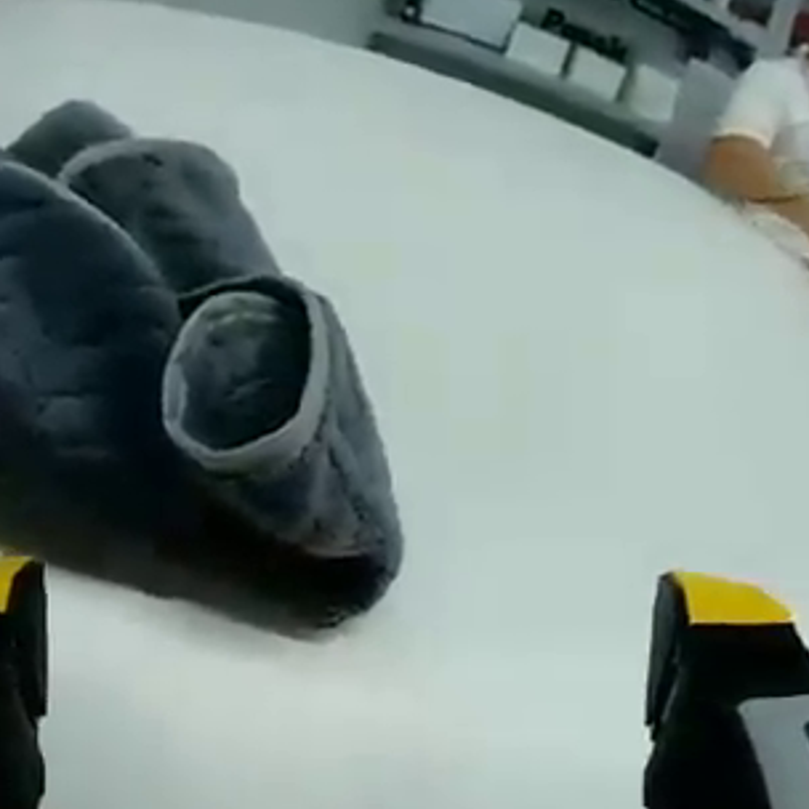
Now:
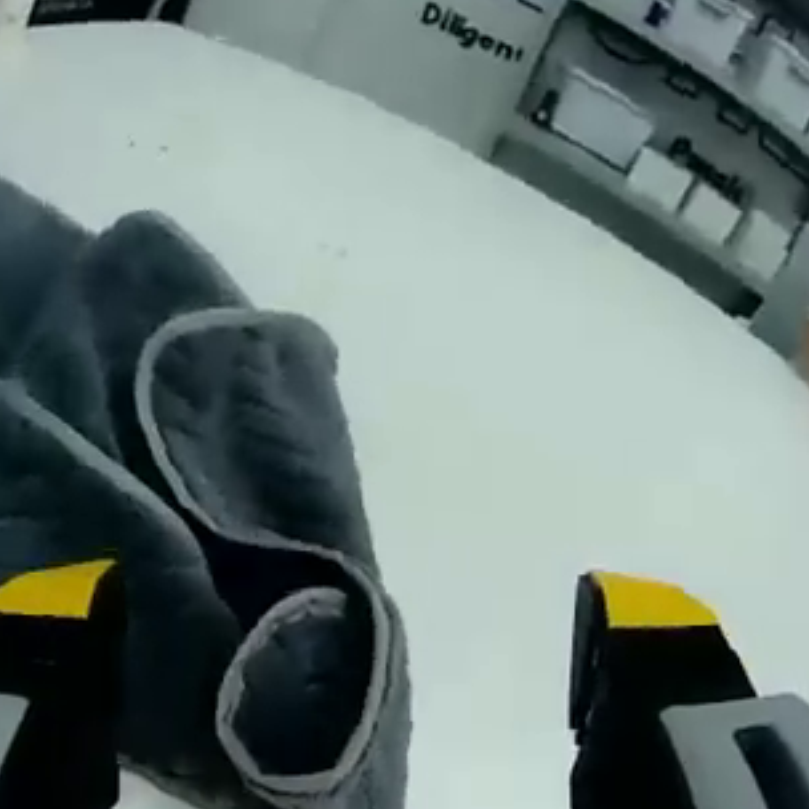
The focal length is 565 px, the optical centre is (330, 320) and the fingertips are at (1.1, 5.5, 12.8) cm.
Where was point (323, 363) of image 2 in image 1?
[222, 180]
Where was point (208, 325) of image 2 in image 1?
[111, 156]
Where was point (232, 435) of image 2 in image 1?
[152, 235]
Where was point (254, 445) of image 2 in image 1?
[173, 238]
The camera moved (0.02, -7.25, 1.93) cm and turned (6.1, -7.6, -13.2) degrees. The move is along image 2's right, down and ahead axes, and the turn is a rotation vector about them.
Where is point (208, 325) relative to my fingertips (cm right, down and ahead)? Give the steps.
Same point in image 1: (111, 156)
Lens distortion: too large to triangulate
Depth ≈ 23.8 cm
Right of the camera = (x − centre x) × depth ÷ focal length = (208 − 330) × 23.8 ÷ 565 = -5.1 cm
Down from the camera = (y − centre y) × depth ÷ focal length = (325 − 320) × 23.8 ÷ 565 = 0.2 cm
Offset = (right, down, depth) − fingertips = (-5.1, 0.2, 23.8) − (1.1, 5.5, 12.8) = (-6.2, -5.3, 11.0) cm
Would the fingertips close on that exact spot? no
